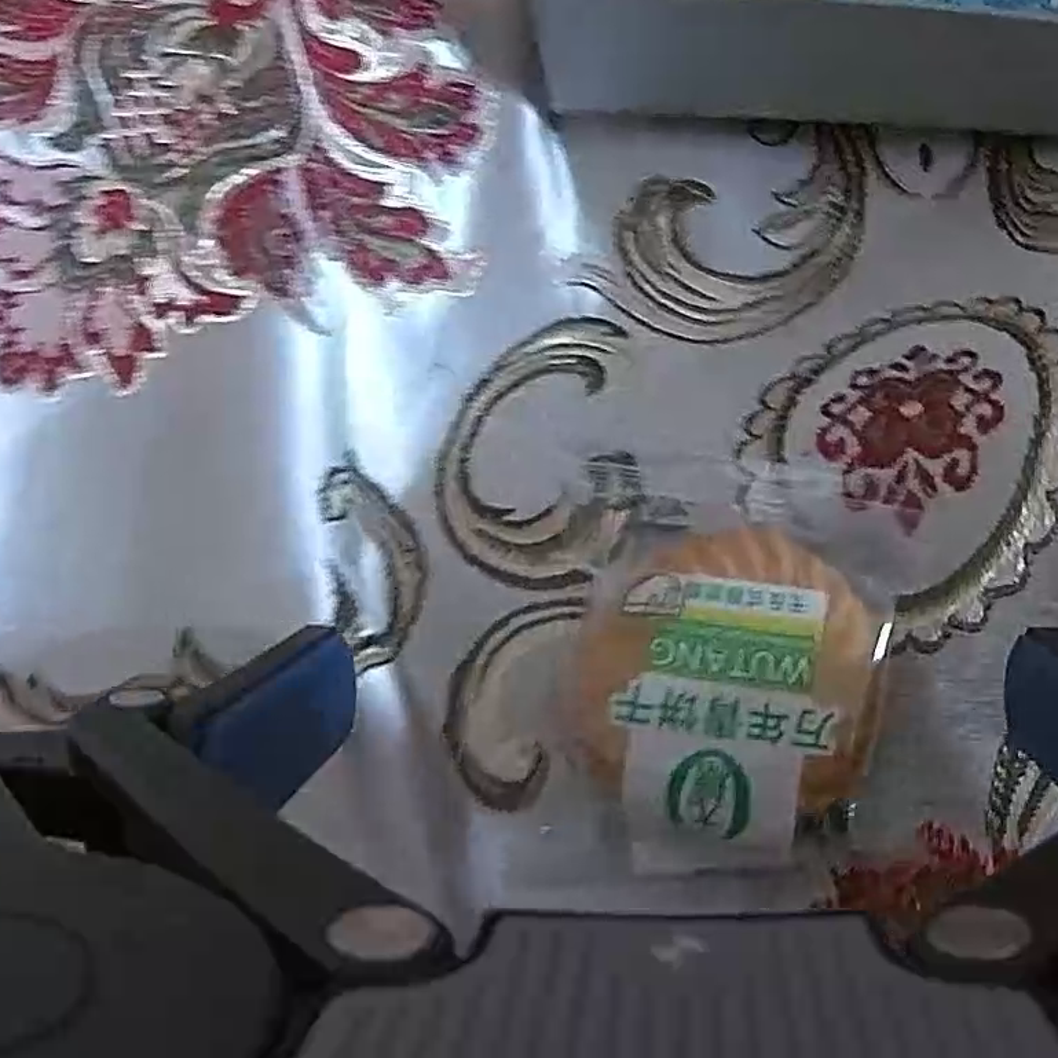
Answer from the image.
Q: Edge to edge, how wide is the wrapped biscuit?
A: approximately 4.7 cm
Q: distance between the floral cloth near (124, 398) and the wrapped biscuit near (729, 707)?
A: approximately 12.9 cm
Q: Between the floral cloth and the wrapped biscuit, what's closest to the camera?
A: the wrapped biscuit
